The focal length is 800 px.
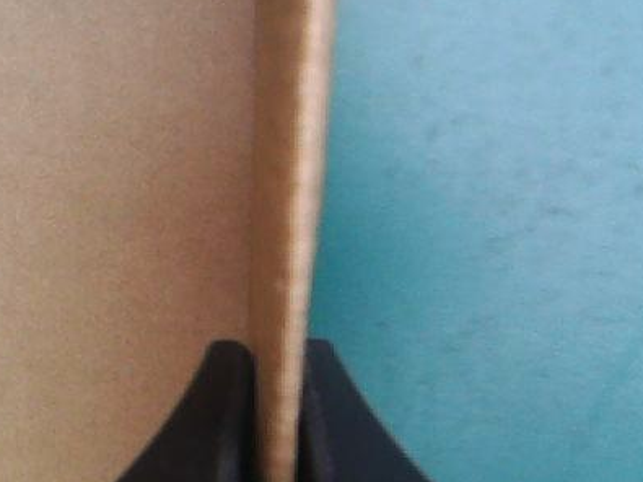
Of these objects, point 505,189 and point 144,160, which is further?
point 505,189

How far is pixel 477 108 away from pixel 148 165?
0.078 meters

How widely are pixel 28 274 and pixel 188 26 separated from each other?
0.065m

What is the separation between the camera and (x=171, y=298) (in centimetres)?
18.1

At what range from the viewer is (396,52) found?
18.8 centimetres

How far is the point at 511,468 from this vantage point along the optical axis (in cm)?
20.8

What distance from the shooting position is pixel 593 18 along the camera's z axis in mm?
188

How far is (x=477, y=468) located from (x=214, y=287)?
82 millimetres

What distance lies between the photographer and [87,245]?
0.176 metres

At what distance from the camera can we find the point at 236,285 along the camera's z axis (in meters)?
0.181

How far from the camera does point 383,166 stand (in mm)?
193

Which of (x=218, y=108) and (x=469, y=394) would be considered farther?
(x=469, y=394)

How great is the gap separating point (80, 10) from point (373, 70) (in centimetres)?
6.8

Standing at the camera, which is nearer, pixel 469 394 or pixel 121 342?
pixel 121 342

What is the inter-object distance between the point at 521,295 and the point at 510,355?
0.015 m

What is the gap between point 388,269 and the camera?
19.8 cm

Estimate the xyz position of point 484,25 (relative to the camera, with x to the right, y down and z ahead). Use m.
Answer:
(0.038, -0.050, 0.187)

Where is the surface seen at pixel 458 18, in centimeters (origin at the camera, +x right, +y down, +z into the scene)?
(3.2, -5.2, 18.7)

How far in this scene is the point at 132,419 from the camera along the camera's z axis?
0.613 feet

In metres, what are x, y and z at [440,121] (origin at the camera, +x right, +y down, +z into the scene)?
(0.028, -0.028, 0.191)

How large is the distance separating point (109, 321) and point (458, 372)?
0.279 feet
